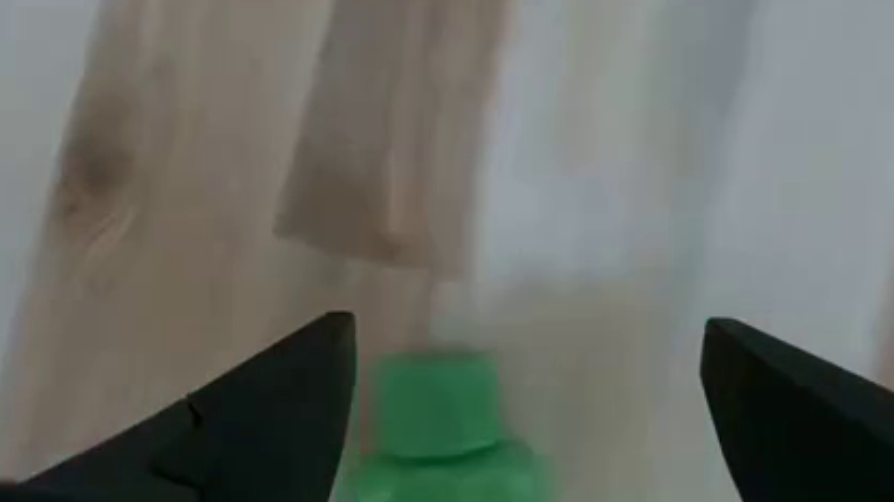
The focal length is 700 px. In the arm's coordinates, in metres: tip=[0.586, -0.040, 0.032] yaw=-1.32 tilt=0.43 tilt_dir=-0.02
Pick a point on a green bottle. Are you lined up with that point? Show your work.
Green bottle: pixel (447, 498)
Where the gripper would land: (496, 325)
Offset right in the picture ≈ -0.012 m
Offset up in the picture ≈ -0.027 m
Picture right, in the arm's axes = (cos(yaw), sin(yaw)) = (cos(-1.32), sin(-1.32)) = (0.248, -0.969)
Picture up, in the arm's axes = (-sin(yaw), cos(yaw)) = (0.969, 0.248)
Move = offset right × picture right + offset up × picture up = -0.012 × (0.248, -0.969) + (-0.027) × (0.969, 0.248) = (-0.029, 0.005) m
Target = tip + move = (0.586, -0.040) + (-0.029, 0.005) = (0.557, -0.035) m
Distance to move = √((-0.029)² + 0.005²) = 0.029 m
Lined up (within 0.02 m)? 0.029 ≥ 0.02, so no
